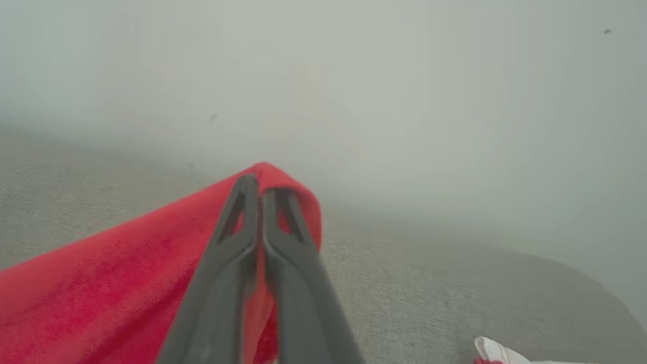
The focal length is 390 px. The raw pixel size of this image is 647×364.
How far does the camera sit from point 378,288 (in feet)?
1.076

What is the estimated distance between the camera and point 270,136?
19.05 inches

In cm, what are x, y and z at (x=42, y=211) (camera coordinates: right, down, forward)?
(-23.4, 2.5, 29.2)

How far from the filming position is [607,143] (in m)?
0.464

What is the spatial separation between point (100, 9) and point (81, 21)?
3.1cm

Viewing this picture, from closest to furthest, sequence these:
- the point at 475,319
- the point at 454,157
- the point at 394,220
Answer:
the point at 475,319 < the point at 454,157 < the point at 394,220

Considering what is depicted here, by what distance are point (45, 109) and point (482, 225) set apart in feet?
2.020

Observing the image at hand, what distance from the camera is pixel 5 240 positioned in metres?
0.261

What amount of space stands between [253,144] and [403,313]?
0.917 feet

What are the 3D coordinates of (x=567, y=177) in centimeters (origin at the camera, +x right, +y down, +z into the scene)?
(29.2, -0.6, 49.3)

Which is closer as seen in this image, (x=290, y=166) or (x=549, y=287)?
(x=549, y=287)

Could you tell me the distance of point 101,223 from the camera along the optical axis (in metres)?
0.300

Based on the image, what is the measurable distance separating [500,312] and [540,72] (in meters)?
0.247

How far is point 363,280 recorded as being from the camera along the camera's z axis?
0.330 m

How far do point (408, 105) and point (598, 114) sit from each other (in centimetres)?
20.1

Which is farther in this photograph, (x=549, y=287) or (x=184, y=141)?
(x=184, y=141)

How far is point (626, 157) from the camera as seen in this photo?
18.58 inches

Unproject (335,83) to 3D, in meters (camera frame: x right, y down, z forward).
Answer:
(0.013, -0.112, 0.437)

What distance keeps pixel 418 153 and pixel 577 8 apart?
0.678ft

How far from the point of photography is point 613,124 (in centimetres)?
44.9

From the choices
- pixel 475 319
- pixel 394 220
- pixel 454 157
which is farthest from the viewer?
pixel 394 220

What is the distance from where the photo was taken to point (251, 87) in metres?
0.444

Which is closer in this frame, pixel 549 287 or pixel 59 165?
pixel 59 165
